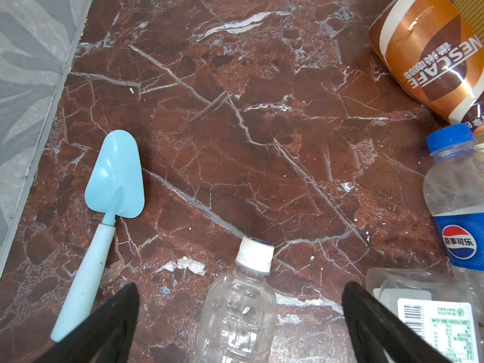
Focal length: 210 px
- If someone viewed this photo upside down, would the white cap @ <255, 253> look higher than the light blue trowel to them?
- yes
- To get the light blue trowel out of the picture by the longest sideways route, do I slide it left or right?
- right
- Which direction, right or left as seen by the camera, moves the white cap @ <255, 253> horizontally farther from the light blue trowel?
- right
